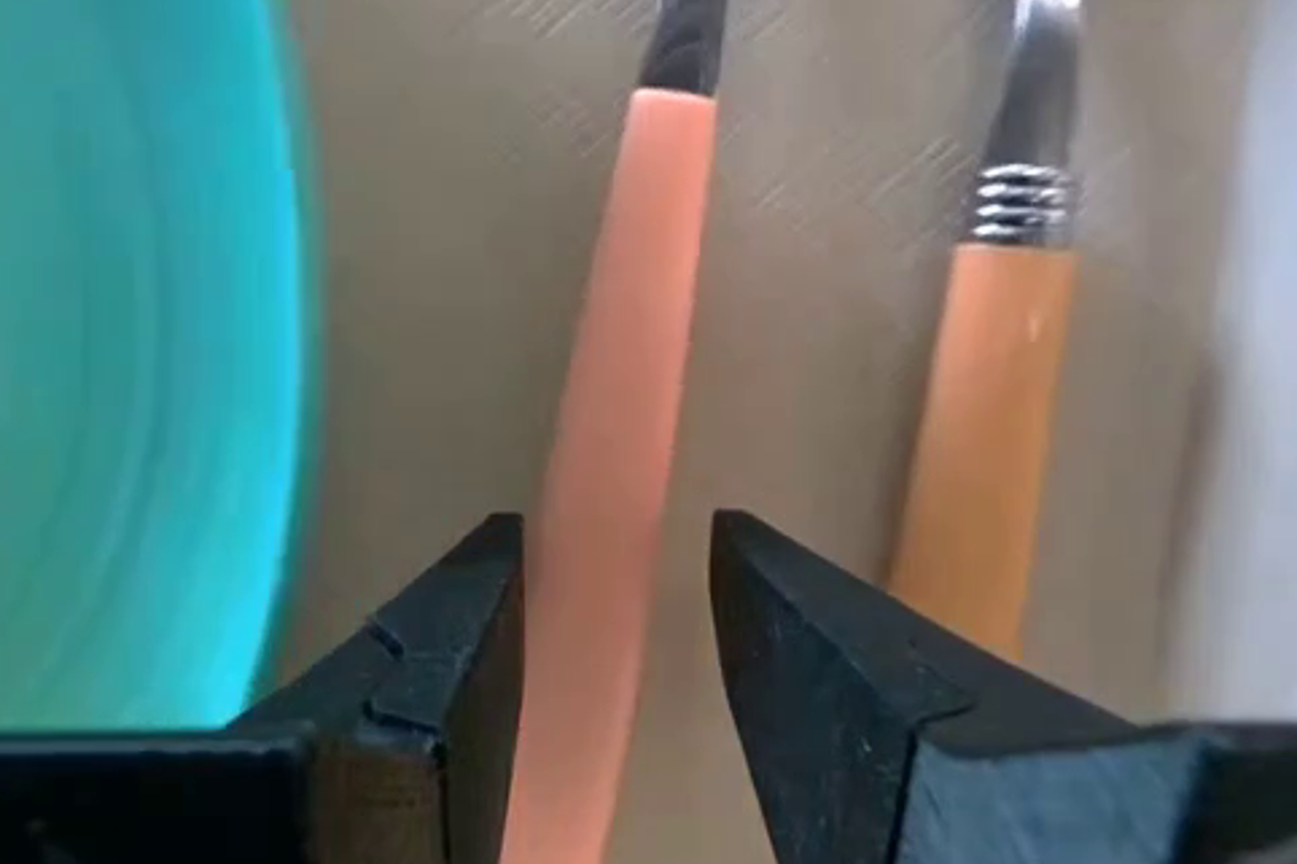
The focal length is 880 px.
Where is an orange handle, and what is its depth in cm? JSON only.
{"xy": [614, 372], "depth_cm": 11.3}
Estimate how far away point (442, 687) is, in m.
0.063
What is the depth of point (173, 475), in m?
0.120
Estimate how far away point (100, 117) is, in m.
0.114
